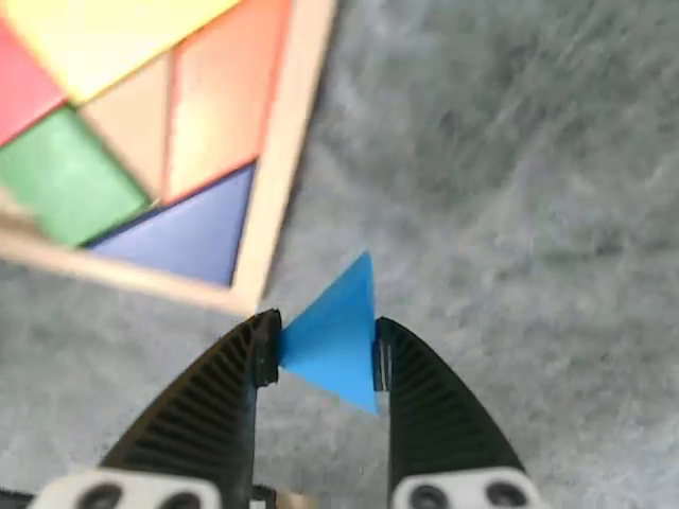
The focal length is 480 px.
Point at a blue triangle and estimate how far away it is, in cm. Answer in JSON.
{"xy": [189, 239], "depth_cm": 15.8}
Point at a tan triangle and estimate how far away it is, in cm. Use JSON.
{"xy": [128, 116], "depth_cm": 13.8}
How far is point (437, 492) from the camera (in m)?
0.07
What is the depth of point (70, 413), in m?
0.22
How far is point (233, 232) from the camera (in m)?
0.16
